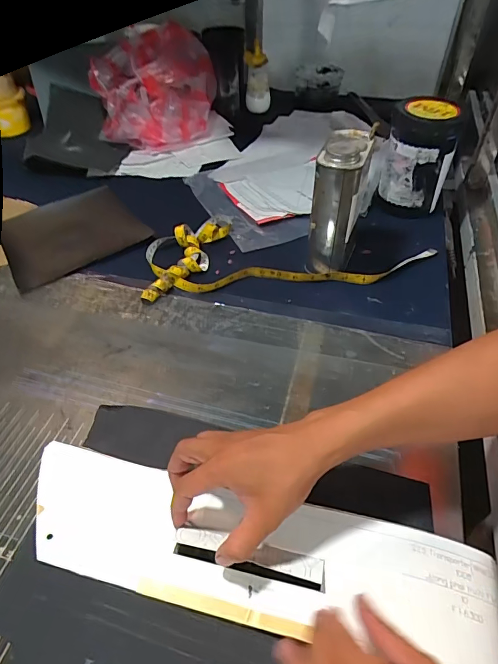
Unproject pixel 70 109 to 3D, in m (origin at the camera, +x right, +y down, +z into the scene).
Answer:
(-0.398, -0.494, 0.901)

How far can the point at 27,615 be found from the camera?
1.087 feet

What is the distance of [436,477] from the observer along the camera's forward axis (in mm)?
405

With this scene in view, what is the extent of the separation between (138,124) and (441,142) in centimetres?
58.4

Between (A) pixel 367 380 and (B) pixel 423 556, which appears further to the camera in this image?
(A) pixel 367 380

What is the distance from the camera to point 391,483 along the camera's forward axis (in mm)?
402

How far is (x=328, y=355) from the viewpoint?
51.2cm

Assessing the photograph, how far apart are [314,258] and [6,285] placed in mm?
461

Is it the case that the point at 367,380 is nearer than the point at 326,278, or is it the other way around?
the point at 367,380

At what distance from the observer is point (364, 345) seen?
0.523 meters

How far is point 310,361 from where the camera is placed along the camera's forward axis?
0.509 m

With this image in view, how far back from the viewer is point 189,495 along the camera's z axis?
1.141 ft

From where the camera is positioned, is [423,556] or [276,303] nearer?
[423,556]

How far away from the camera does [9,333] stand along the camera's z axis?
0.543m

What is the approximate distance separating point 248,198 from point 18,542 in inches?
24.33

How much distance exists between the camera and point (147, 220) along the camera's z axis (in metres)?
0.760

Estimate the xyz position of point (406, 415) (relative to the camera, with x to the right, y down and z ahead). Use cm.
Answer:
(12.9, 6.8, 33.1)

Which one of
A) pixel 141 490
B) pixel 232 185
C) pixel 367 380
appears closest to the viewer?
pixel 141 490

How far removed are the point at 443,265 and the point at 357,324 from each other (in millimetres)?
202

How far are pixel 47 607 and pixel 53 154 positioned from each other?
0.791 metres

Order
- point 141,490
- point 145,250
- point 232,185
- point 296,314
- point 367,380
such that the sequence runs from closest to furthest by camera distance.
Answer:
point 141,490
point 367,380
point 296,314
point 145,250
point 232,185

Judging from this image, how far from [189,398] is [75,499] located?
0.153m

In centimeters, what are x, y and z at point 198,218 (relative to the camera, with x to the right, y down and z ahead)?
(-9.0, -20.3, 72.5)
